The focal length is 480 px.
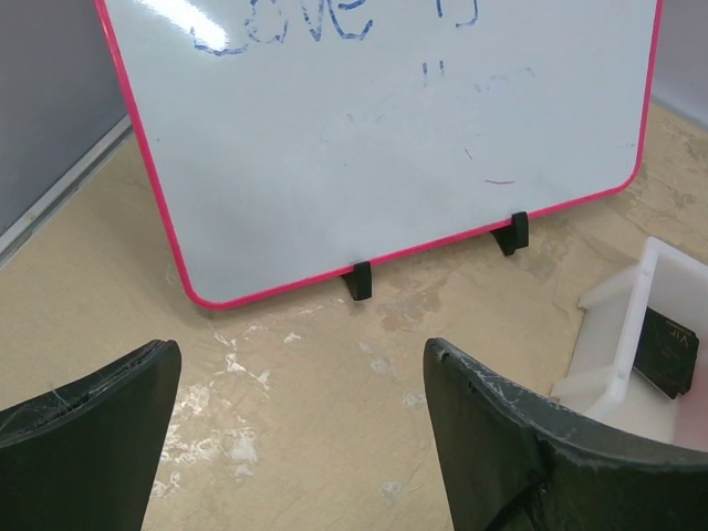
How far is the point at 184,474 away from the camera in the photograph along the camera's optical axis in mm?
318

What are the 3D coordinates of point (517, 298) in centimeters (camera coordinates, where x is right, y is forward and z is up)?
(14.3, 42.9, -2.9)

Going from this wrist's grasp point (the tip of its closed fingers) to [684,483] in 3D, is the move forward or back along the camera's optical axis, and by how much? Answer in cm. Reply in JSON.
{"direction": "back", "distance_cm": 10.1}

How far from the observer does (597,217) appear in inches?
19.08

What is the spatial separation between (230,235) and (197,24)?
0.133m

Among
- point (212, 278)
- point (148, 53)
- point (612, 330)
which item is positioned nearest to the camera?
point (148, 53)

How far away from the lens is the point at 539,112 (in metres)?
0.388

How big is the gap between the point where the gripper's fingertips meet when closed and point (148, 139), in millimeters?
207

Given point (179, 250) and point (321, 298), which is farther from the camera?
point (321, 298)

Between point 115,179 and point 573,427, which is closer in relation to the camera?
point 573,427

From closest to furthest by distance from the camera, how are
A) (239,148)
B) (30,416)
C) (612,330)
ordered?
(30,416) < (239,148) < (612,330)

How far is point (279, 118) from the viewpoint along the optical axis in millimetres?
314

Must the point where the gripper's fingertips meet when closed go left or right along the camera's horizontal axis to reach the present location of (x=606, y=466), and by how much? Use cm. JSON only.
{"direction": "right", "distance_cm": 4.7}

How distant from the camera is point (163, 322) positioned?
354 mm

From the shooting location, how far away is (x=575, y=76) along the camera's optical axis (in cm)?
38.9

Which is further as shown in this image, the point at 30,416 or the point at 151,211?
the point at 151,211

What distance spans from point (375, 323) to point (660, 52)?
46.7cm

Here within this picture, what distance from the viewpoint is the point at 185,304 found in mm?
363

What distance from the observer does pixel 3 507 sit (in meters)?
0.063

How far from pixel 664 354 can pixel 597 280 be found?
8.1cm

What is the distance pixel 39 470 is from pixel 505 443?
78 mm

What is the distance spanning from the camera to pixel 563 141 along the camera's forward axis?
409mm

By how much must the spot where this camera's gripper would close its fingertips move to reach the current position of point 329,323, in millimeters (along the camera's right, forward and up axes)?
(-4, 235, -20)

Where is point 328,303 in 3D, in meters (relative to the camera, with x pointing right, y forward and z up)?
(-0.022, 0.389, -0.031)

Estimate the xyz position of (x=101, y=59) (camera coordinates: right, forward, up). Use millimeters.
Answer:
(-218, 395, 178)

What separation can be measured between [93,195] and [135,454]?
0.334 metres

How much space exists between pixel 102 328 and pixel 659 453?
361 mm
